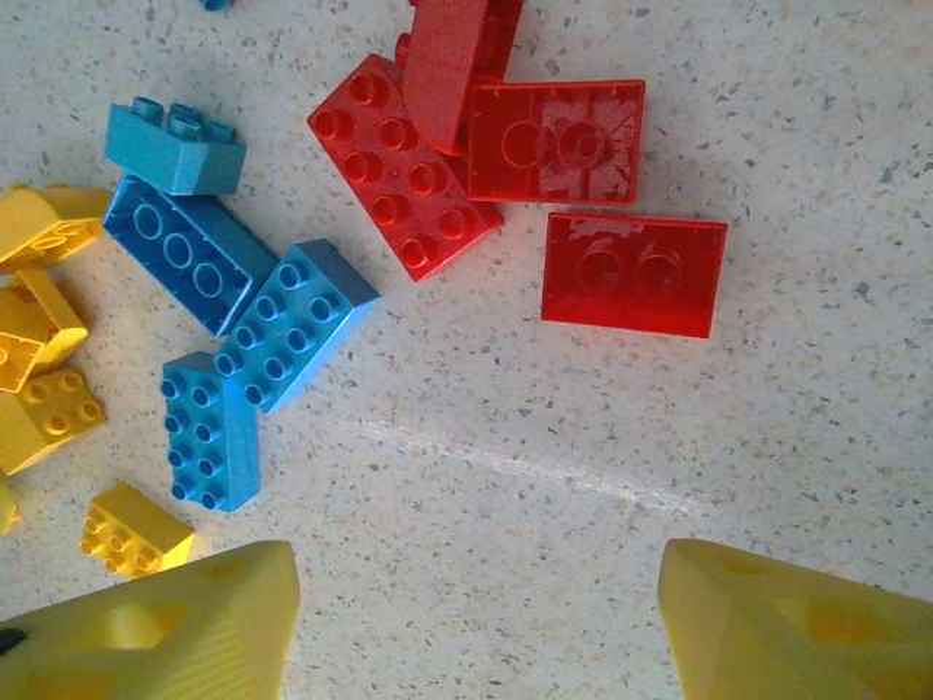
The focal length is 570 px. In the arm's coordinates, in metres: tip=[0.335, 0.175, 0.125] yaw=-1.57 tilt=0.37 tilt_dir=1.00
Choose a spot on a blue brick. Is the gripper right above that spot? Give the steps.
Blue brick: pixel (309, 305)
Spot straight below the gripper: (577, 374)
Gap right in the picture ≈ -0.089 m
Gap up in the picture ≈ 0.024 m
Picture right, in the arm's axes = (cos(yaw), sin(yaw)) = (cos(-1.57), sin(-1.57)) = (0.001, -1.000)
Picture up, in the arm's axes = (-sin(yaw), cos(yaw)) = (1.000, 0.001)
Move = gap right × picture right + gap up × picture up = -0.089 × (0.001, -1.000) + 0.024 × (1.000, 0.001) = (0.024, 0.089) m
Target = tip + move = (0.335, 0.175) + (0.024, 0.089) = (0.359, 0.264) m
Length of the move = √(0.024² + 0.089²) = 0.092 m
Lined up (within 0.02 m)? 0.092 ≥ 0.02, so no
